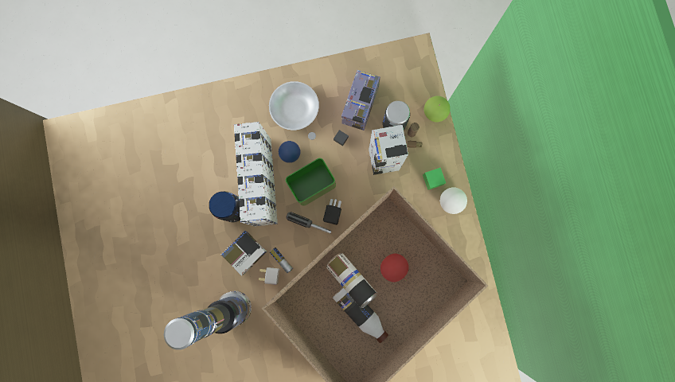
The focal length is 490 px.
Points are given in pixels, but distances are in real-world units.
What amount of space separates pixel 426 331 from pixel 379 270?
0.19 meters

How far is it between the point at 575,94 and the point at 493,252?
1003mm

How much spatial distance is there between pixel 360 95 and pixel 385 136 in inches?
7.78

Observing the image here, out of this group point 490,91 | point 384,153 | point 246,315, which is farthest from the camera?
point 490,91

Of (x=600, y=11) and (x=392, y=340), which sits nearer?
(x=600, y=11)

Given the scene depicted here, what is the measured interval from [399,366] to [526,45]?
844 mm

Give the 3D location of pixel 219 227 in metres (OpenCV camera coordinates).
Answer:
(-0.307, 0.094, 1.284)

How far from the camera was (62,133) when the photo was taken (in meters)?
1.33

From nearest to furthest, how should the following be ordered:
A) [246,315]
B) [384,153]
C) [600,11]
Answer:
[600,11], [384,153], [246,315]

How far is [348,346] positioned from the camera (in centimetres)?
123.5

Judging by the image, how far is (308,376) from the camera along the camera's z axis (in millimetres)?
1231

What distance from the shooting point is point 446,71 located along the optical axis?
2232 mm

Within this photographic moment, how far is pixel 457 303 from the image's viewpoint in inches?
44.90

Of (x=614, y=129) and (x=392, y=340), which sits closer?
(x=614, y=129)

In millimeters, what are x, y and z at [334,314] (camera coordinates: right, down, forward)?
(-7, 312, 1245)

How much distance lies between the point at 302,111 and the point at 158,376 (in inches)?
30.23

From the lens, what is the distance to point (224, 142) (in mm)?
1312

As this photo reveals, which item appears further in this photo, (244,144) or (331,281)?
(331,281)

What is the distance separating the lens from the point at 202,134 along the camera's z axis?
4.317ft

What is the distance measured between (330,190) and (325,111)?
0.21 meters

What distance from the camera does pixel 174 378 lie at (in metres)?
1.24

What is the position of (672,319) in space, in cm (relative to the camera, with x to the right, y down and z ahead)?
(61.8, 23.7, 91.3)

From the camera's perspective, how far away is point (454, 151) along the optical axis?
129.2 centimetres
